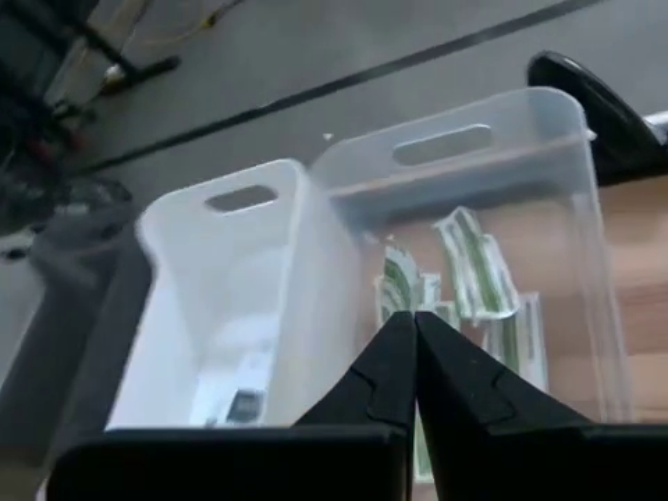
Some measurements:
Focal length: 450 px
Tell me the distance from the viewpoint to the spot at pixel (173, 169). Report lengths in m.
Roughly 2.17 meters

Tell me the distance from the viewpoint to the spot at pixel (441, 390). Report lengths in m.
Roughly 0.07 meters

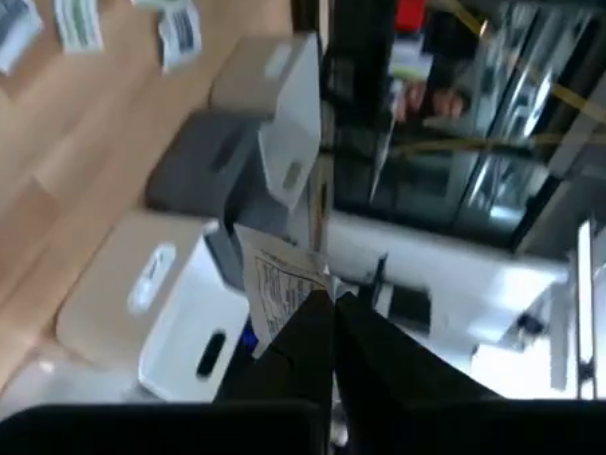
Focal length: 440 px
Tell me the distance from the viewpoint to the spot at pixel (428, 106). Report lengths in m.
Roughly 3.55 meters

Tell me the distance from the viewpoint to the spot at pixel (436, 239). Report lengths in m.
Roughly 4.46 meters

